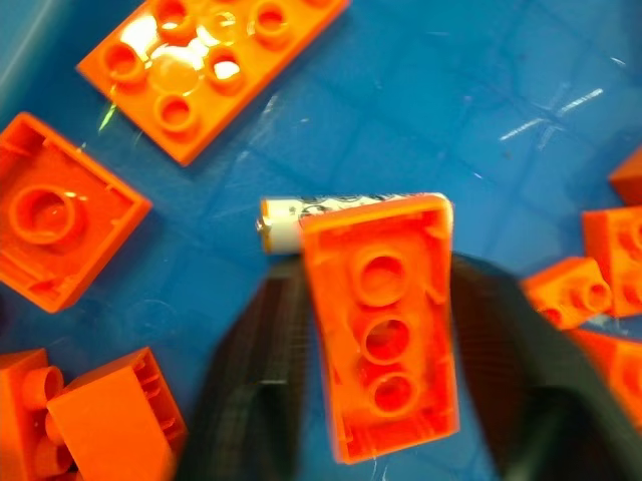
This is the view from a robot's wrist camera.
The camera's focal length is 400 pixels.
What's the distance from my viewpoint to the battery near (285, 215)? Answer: The camera is 9.6 centimetres from the battery near (285, 215).
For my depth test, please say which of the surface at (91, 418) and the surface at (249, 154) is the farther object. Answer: the surface at (249, 154)
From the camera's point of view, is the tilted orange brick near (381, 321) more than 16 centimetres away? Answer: nope
